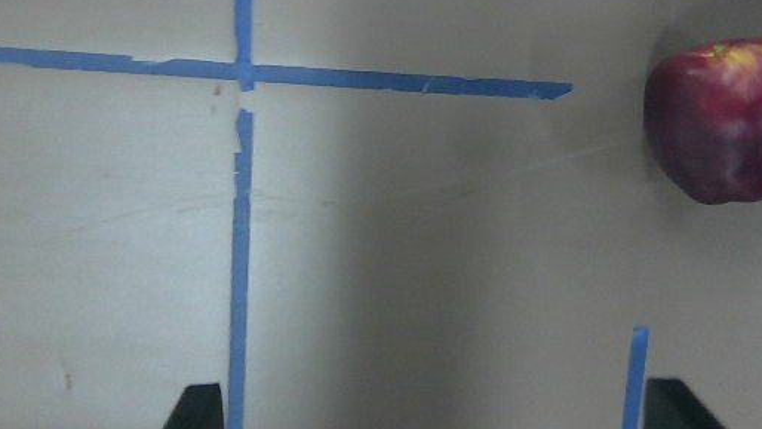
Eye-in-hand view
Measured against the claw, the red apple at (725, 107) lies right.
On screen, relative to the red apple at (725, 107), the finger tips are lower.
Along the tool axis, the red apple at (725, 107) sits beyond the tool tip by 6.9in.
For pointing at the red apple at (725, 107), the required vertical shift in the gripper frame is up.
